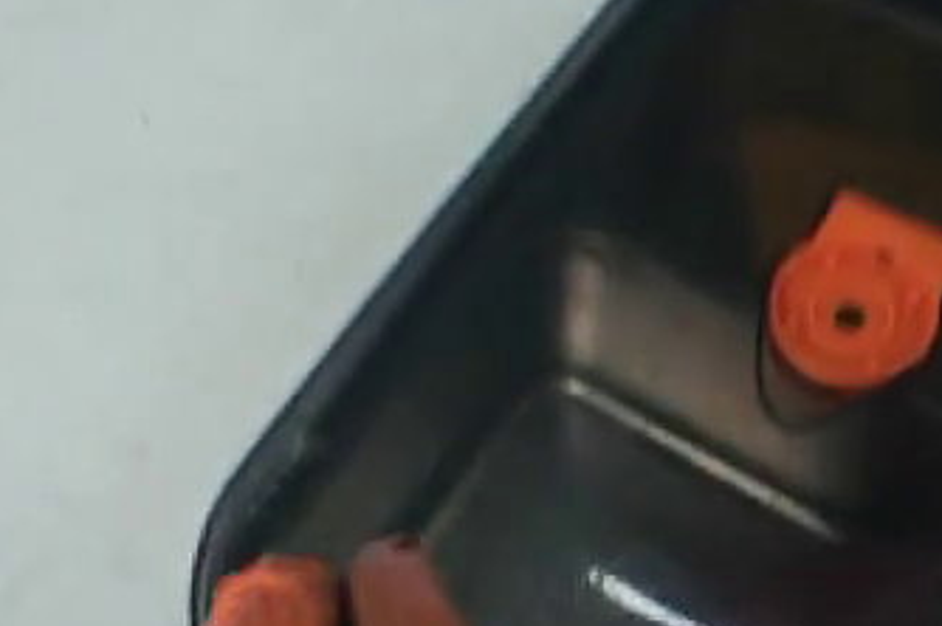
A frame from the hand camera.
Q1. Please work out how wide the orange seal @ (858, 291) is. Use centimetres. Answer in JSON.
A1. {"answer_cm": 3.0}

